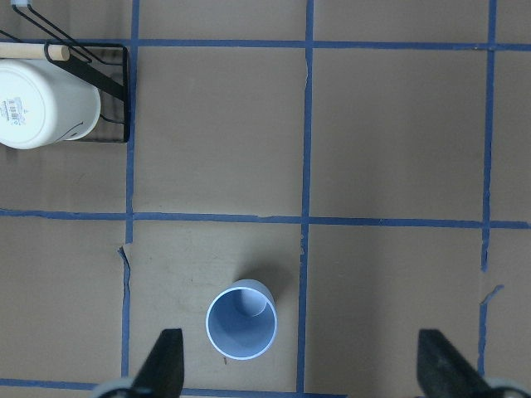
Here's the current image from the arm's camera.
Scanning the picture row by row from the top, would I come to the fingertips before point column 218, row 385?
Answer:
yes
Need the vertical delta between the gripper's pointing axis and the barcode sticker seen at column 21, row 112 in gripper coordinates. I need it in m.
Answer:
up: 0.119 meters
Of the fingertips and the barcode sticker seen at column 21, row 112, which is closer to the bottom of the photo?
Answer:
the fingertips
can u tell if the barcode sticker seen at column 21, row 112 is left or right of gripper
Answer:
left
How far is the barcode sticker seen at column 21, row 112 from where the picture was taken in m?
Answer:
0.378 meters
